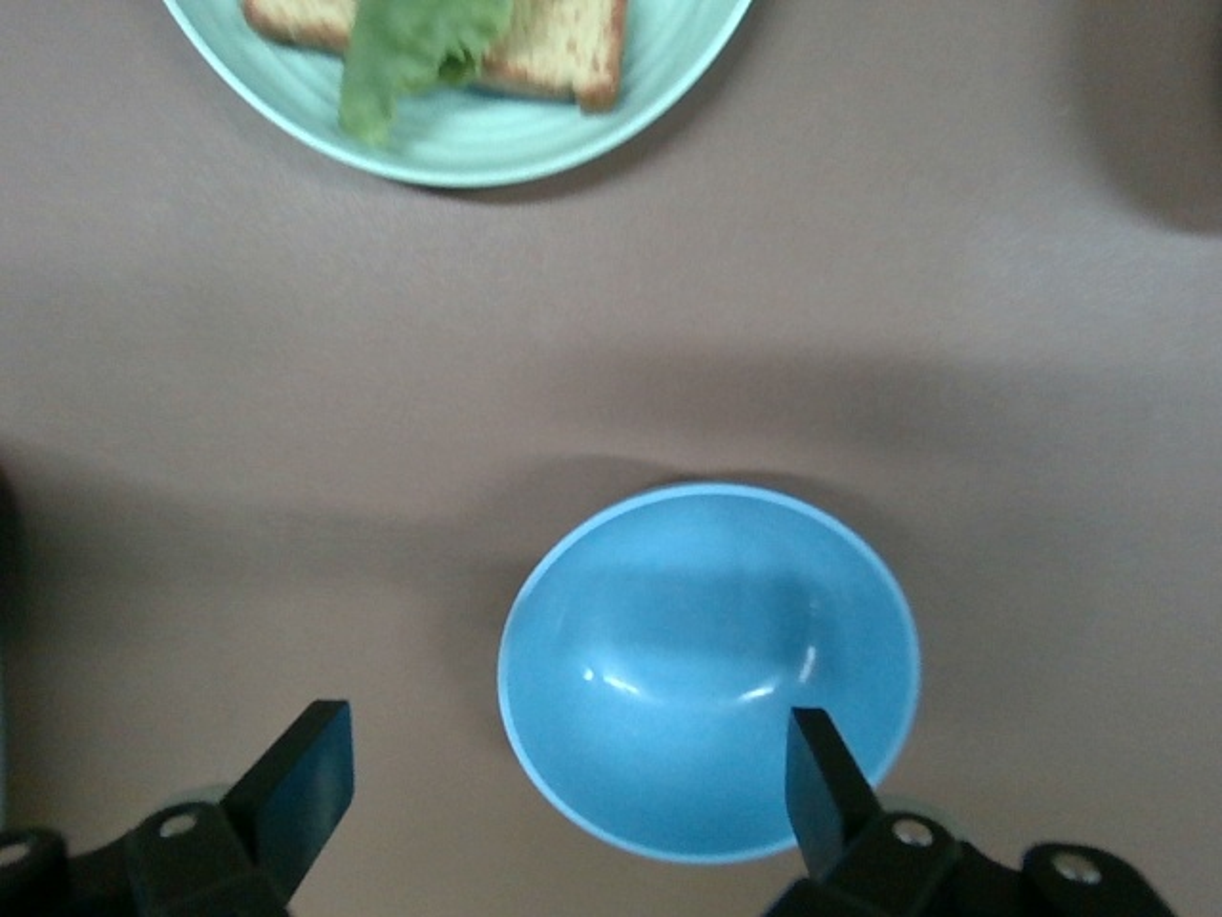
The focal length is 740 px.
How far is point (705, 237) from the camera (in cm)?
25.7
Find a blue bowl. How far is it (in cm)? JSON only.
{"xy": [701, 610], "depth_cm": 28.3}
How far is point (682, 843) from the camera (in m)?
0.259
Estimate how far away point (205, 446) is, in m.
0.278
